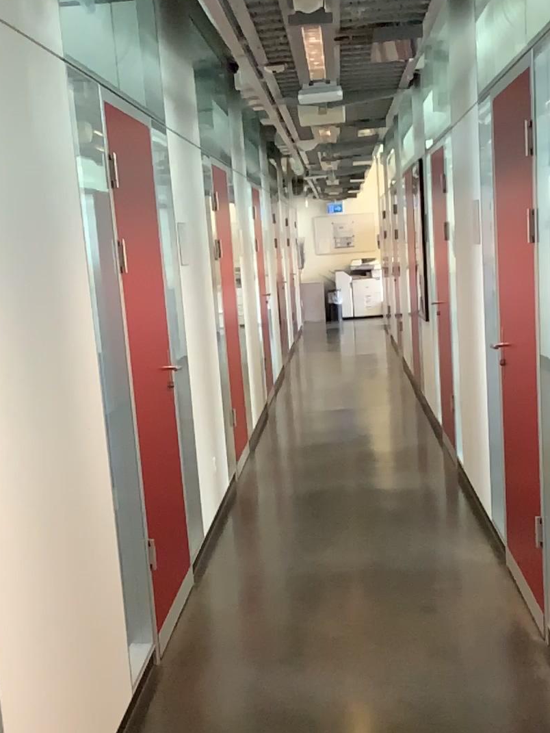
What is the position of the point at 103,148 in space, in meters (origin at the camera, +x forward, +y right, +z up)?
(3.85, -0.59, 0.75)

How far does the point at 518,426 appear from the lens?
4.19 m

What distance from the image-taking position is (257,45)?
4.13 meters

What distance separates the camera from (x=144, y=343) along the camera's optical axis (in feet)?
14.6

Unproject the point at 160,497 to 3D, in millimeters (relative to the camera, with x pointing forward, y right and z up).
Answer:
(4657, -496, -565)

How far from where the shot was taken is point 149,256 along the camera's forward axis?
15.0 feet

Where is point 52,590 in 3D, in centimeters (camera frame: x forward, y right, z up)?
(288, -60, -60)

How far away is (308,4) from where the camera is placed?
3353 mm

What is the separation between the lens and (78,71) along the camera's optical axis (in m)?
3.52

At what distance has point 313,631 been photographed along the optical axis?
4.43m

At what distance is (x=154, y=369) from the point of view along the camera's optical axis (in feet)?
15.0

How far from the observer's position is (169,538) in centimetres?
477
